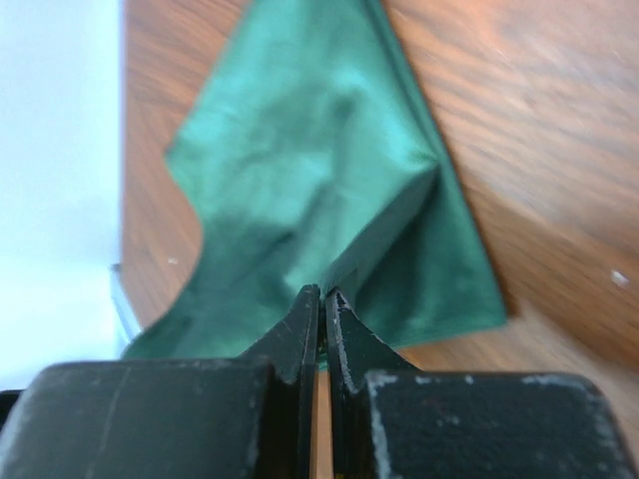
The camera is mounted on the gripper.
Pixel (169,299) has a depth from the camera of 507 millimeters.
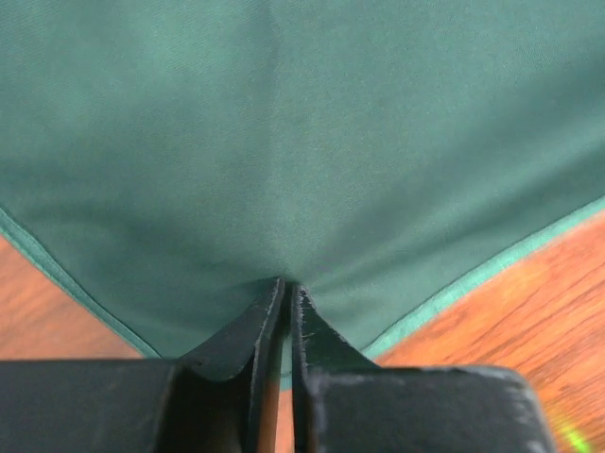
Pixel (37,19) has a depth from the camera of 103 millimeters.
